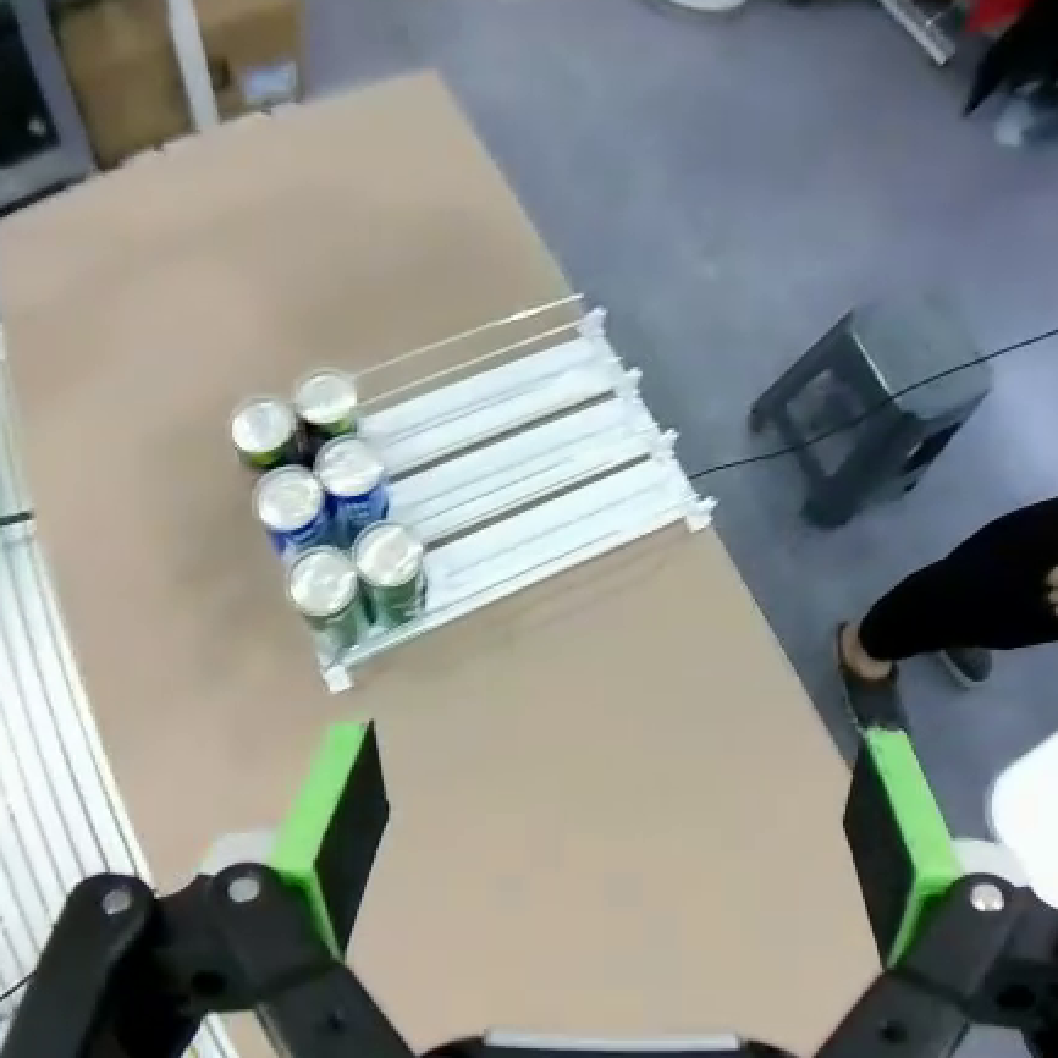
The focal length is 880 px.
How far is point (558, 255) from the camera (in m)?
2.025
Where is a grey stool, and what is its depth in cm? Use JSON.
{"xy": [888, 345], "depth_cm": 156.6}
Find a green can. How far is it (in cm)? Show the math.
Location: (389, 553)
Edge pixels: (361, 576), (424, 573)
Size in the image = sqrt((424 - 361)^2 + (576 - 573)^2) = 63 px
Physical size ≈ 4.7 cm
Distance from the camera = focal length * physical size / size in the image = 880 * 4.7 / 63 = 65.7 cm
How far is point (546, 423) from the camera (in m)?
0.846
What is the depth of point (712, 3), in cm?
236.7
